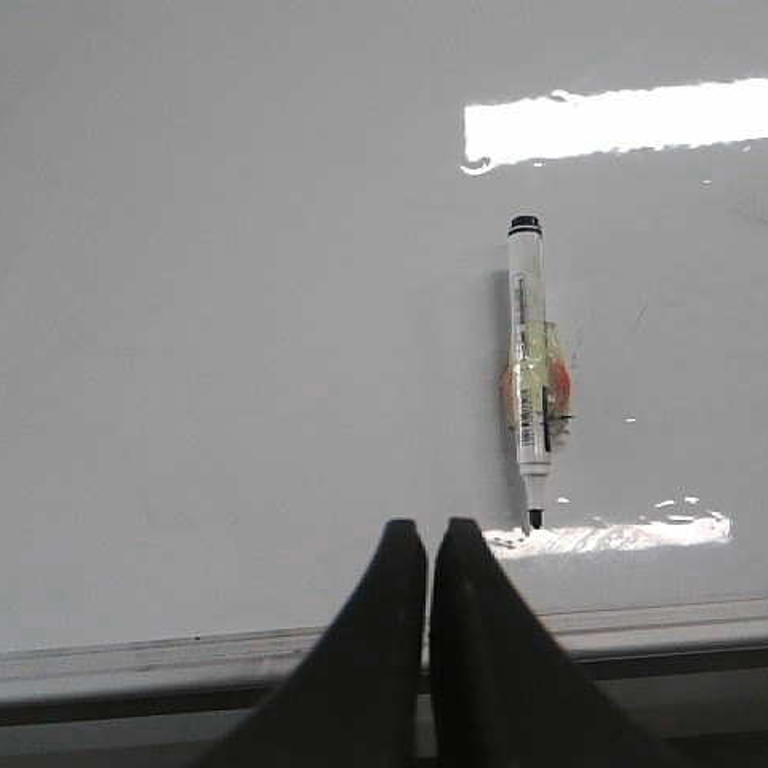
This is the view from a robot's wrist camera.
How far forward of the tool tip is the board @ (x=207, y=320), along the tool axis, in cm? 25.0 cm.
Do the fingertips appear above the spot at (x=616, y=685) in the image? Yes.
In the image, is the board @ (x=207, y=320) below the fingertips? No.
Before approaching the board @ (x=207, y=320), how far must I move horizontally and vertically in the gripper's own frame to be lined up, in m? Left 0.100 m, down 0.042 m.
